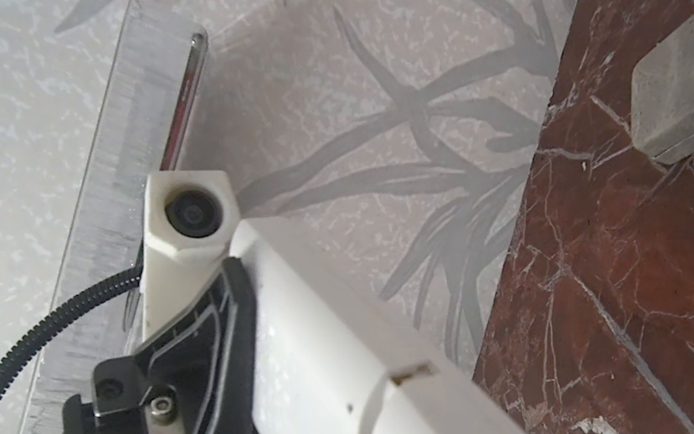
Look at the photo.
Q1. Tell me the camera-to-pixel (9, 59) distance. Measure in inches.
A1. 22.7

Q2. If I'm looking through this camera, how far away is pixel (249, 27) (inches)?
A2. 23.8

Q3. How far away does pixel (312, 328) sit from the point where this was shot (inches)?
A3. 4.4

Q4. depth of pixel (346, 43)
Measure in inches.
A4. 24.3

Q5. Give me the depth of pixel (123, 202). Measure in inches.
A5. 20.6

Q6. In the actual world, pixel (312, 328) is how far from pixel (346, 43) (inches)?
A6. 21.2

